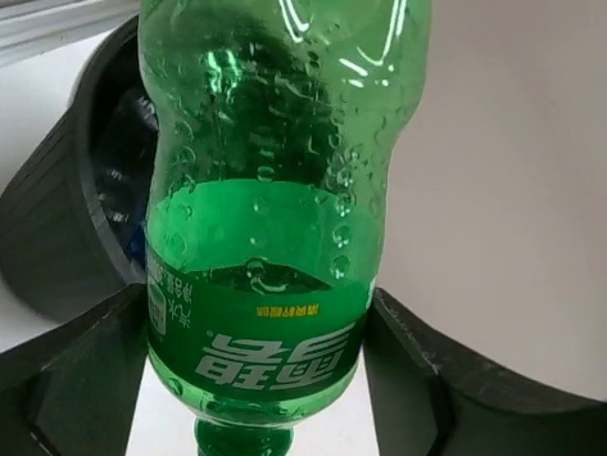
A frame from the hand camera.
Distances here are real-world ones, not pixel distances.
Straight-line distance, the point at (425, 261) to the point at (439, 122): nine inches.
The point at (172, 220) has a depth from the camera of five inches.
From where the picture was taken, the point at (439, 122) is about twenty-five inches away.
